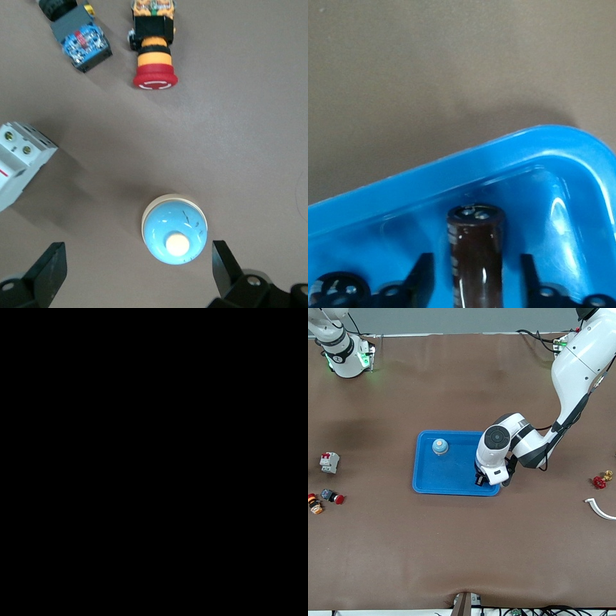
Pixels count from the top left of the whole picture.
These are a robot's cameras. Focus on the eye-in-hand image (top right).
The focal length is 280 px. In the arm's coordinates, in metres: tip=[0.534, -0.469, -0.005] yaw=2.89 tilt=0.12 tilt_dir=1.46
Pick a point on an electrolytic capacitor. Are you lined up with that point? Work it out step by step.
Electrolytic capacitor: at (475, 268)
Where the gripper would land: (475, 279)
Error right in the image ≈ 0.002 m
Error up in the image ≈ 0.026 m
Image right, in the arm's axes = (cos(yaw), sin(yaw)) = (cos(2.89), sin(2.89)) = (-0.969, 0.249)
Image up, in the arm's axes = (-sin(yaw), cos(yaw)) = (-0.249, -0.969)
Move = error right × image right + error up × image up = 0.002 × (-0.969, 0.249) + 0.026 × (-0.249, -0.969) = (-0.008, -0.025) m
Goal = tip + move = (0.534, -0.469) + (-0.008, -0.025) = (0.526, -0.494) m
Length of the move = √((-0.008)² + (-0.025)²) = 0.026 m
Lined up (within 0.02 m)? 0.026 ≥ 0.02, so no
